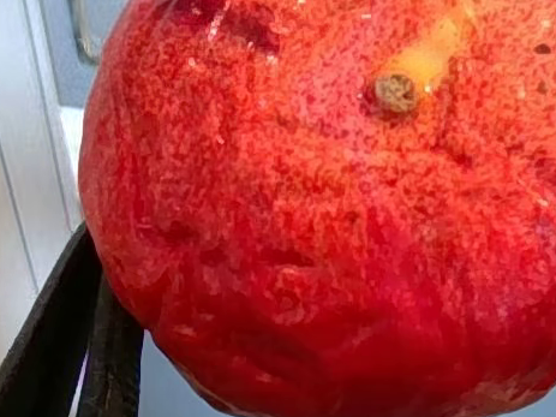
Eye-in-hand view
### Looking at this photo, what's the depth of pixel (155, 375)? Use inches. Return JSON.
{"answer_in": 31.2}

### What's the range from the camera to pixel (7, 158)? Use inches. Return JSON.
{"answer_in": 28.8}

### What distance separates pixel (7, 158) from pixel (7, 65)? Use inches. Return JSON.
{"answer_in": 4.0}

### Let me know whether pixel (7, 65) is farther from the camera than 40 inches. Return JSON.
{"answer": false}

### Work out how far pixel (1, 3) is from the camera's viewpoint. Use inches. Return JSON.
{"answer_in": 24.5}

